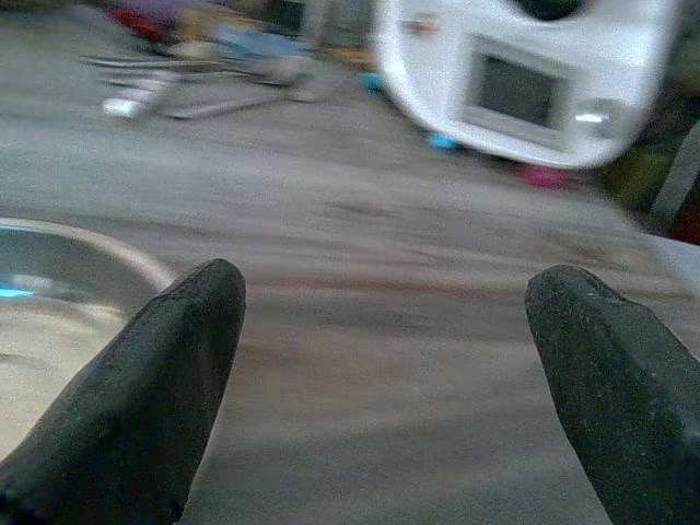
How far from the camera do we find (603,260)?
0.336 metres

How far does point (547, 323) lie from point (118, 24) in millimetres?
451

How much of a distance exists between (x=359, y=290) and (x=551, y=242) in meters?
0.187

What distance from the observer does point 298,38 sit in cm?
51.5

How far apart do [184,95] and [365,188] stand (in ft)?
0.534

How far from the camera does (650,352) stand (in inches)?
2.55

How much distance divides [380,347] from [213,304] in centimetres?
13.0

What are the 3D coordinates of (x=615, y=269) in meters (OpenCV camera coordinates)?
(0.205, 0.009, 0.331)

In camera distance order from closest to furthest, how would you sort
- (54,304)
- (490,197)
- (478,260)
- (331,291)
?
(54,304) < (331,291) < (478,260) < (490,197)

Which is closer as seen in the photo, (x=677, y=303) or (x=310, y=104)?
(x=677, y=303)

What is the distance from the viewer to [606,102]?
0.418m

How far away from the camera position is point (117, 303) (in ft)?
0.536

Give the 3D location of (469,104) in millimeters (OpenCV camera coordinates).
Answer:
(111, -138, 394)

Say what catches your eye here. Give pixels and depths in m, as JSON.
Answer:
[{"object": "steel dish", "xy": [66, 318], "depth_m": 0.151}]

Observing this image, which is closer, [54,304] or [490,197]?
[54,304]

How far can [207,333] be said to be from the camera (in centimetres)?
7.8

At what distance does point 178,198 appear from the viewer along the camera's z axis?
244 millimetres

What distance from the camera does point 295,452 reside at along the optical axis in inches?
6.03
